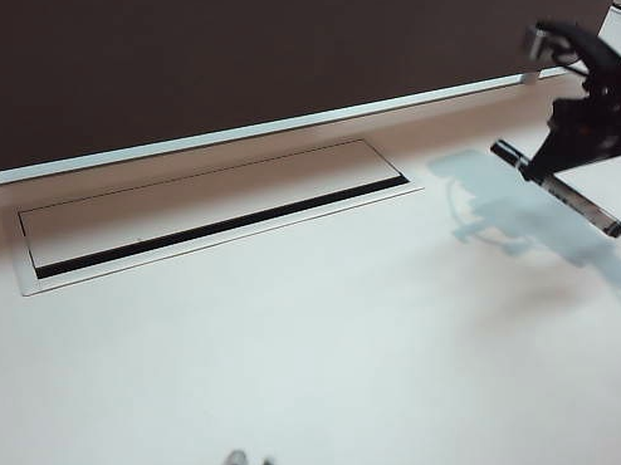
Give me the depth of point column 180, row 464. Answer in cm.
35 cm
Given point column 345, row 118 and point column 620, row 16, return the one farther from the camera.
point column 620, row 16
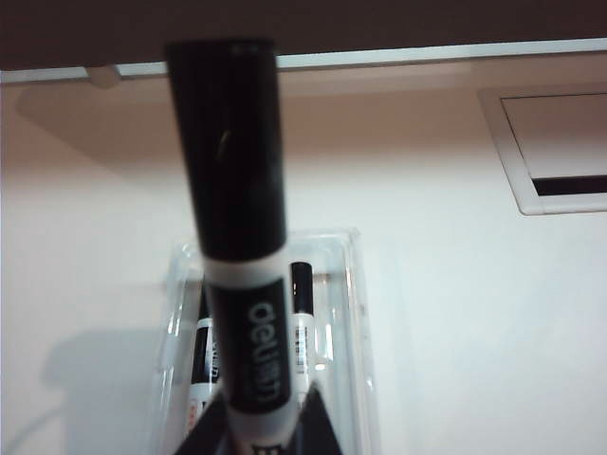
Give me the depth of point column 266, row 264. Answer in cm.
6 cm
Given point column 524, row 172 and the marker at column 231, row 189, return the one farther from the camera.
point column 524, row 172
